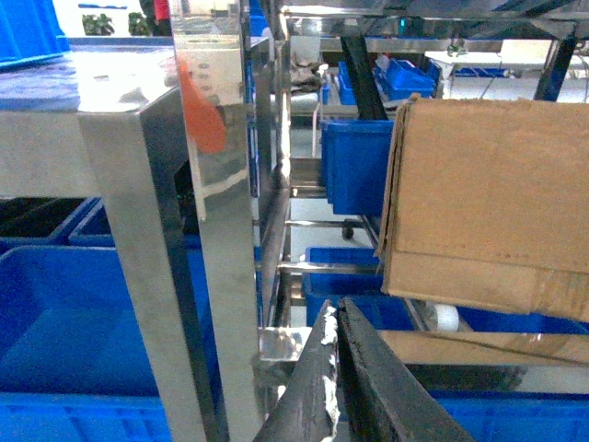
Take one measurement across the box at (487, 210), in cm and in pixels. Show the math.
True span ≈ 19.9 cm
Opposite edges: (481, 307), (496, 101)
Span in pixels = √((496 - 481)² + (307 - 101)²) = 207 px
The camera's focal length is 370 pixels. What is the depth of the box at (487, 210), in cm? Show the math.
Depth = focal length × true span / span in pixels = 370 × 19.9 / 207 = 35.6 cm
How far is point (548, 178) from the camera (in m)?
0.33
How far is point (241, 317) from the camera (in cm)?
30.2
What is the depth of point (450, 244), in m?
0.36
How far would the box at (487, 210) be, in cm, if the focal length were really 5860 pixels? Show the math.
Depth = focal length × true span / span in pixels = 5860 × 19.9 / 207 = 563.4 cm
